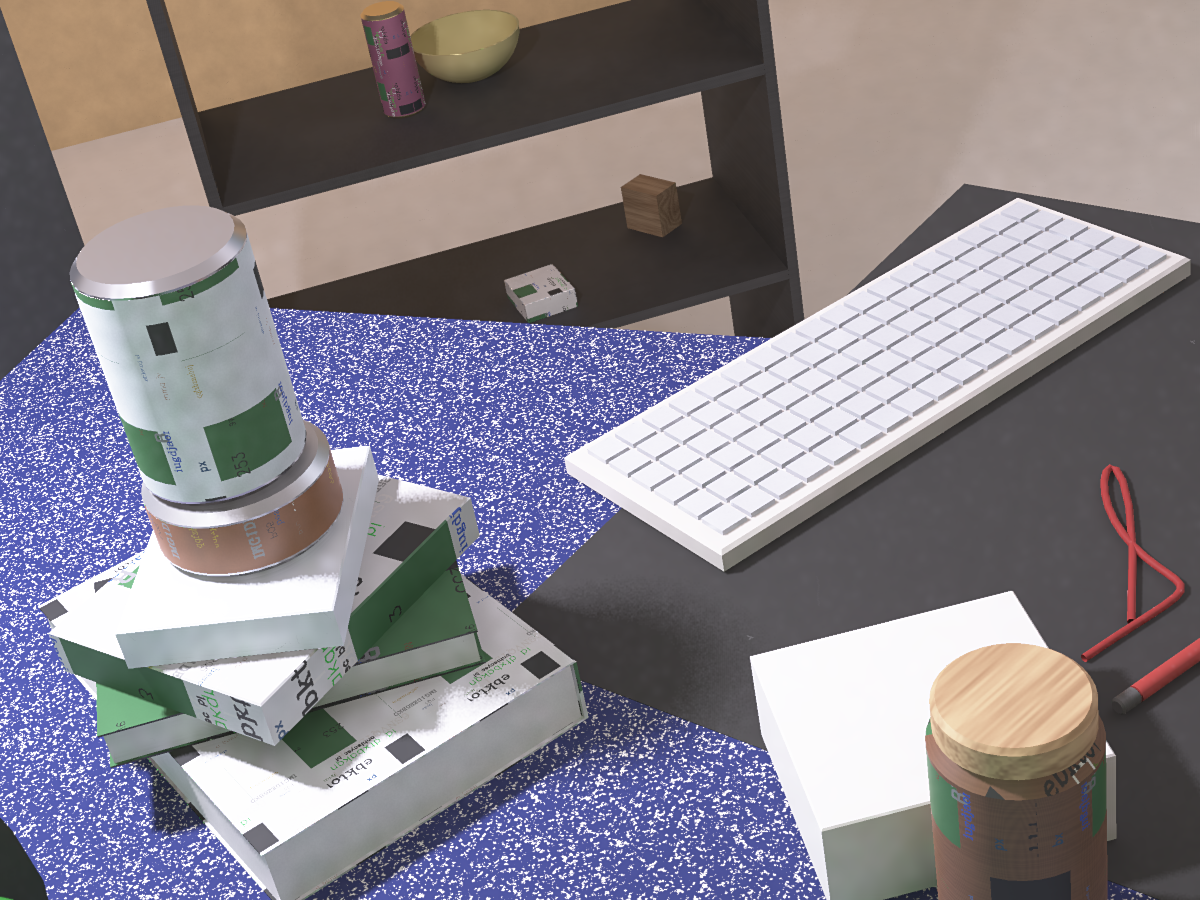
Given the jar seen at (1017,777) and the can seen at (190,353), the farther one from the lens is the can.
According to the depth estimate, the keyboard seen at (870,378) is 102.2 centimetres from the camera.
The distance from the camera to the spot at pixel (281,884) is 78.7 centimetres.
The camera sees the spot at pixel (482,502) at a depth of 101.4 centimetres.
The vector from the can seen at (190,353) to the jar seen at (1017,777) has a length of 36.5 centimetres.
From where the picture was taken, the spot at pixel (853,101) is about 352.9 centimetres away.
